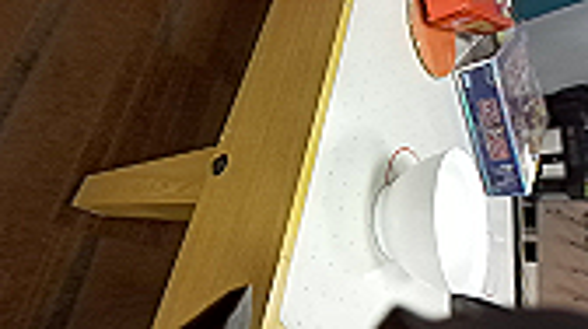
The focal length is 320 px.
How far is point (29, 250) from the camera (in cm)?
73.6
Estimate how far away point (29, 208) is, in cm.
74.4
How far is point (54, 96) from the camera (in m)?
0.800
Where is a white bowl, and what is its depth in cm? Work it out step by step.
Location: (428, 211)
Edges: (432, 159), (432, 285)
Span in the image = 285 − 159 = 126 px
Actual span ≈ 11.1 cm
Depth = focal length × actual span / span in the image = 320 × 11.1 / 126 = 28.2 cm
